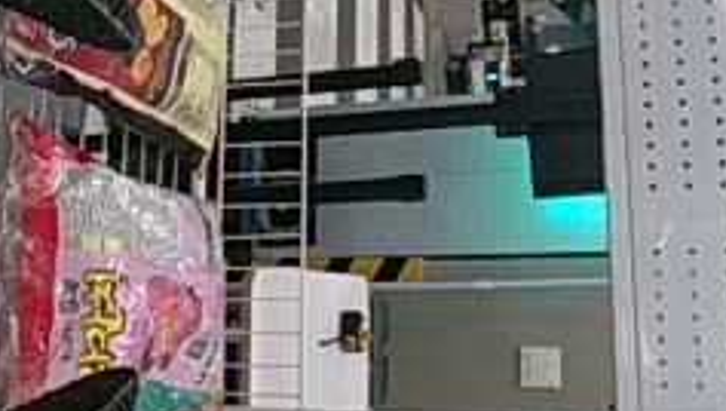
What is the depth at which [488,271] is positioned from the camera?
2144mm

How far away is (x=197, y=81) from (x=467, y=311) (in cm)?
177.1

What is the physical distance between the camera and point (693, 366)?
0.460m

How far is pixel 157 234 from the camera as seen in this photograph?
43.1 cm

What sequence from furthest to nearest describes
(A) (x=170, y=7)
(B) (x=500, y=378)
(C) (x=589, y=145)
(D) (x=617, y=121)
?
(B) (x=500, y=378) > (C) (x=589, y=145) > (D) (x=617, y=121) > (A) (x=170, y=7)

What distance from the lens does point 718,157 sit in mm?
476

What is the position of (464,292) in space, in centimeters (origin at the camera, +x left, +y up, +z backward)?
(-32.9, -28.2, -214.1)

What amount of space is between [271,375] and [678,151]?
0.735 metres

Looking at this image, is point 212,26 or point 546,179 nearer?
point 212,26

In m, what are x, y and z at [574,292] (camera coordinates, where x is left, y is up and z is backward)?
(-0.659, -0.271, -2.038)

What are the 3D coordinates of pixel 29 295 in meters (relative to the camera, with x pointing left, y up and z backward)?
(0.170, -0.046, -0.347)

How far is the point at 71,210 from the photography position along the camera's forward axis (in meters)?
0.370

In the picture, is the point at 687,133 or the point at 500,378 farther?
the point at 500,378

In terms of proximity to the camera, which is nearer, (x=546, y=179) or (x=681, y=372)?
(x=681, y=372)

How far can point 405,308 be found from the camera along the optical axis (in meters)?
2.190

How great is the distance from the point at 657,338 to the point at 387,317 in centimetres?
175.8

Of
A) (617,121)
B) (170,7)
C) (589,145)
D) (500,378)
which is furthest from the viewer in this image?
(500,378)

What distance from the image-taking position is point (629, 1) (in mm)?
511

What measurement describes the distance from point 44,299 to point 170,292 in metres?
0.093

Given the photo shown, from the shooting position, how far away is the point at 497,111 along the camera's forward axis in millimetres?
1414

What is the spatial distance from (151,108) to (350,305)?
95.8 cm

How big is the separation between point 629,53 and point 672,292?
0.606ft

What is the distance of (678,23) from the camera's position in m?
0.502
